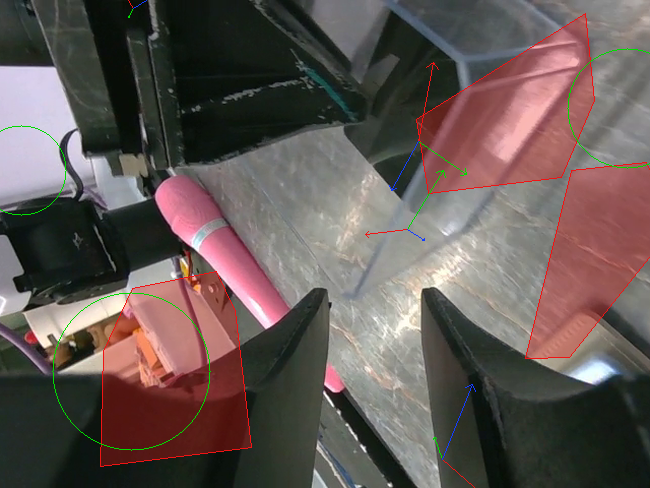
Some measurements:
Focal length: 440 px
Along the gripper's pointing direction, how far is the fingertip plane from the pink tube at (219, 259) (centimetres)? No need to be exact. approx. 14 cm
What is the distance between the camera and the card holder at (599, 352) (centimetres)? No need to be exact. approx. 15 cm
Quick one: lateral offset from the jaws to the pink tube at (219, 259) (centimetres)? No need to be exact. left: 13 cm
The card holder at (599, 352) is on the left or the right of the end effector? right
